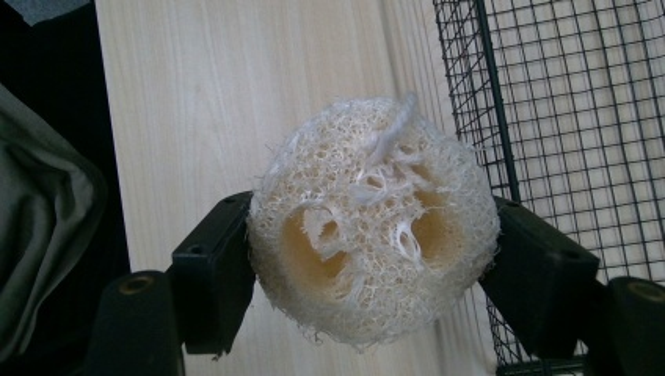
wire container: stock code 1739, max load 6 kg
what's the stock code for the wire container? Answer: The stock code is 1739.
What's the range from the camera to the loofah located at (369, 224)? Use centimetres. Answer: 7 centimetres
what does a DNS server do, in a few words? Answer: Translates domain names to IP addresses
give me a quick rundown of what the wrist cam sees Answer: A pale, fibrous loofah with a loop of white cord sits between two black gripper fingers above a light wood-look surface. A black wire mesh basket is on the right. Dark and grey-green fabric shows along the left edge.
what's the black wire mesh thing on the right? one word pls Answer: Basket
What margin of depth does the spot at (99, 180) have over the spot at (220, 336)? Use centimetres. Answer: 28 centimetres
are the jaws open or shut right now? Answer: They're partly open, with one finger on each side of the pale fibrous item.
